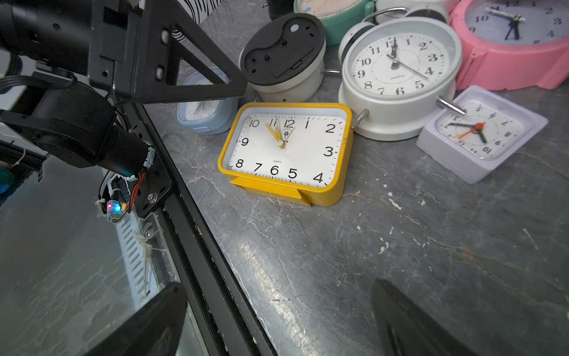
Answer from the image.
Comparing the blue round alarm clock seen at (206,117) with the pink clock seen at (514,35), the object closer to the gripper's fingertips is the blue round alarm clock.
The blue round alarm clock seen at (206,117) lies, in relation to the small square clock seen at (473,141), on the left side of it in the image.
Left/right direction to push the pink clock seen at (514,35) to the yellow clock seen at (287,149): left.
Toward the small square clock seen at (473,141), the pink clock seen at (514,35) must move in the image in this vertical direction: down.
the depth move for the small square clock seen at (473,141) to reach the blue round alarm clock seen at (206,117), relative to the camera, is farther
